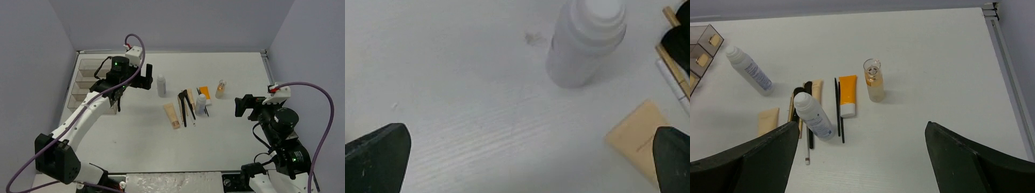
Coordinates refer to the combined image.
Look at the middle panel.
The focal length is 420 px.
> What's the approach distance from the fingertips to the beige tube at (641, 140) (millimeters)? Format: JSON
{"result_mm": 109}
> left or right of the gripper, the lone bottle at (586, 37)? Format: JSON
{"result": "right"}
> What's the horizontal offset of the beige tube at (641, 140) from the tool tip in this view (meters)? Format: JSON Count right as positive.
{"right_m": 0.086}
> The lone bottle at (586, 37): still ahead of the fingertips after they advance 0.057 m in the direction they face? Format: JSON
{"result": true}
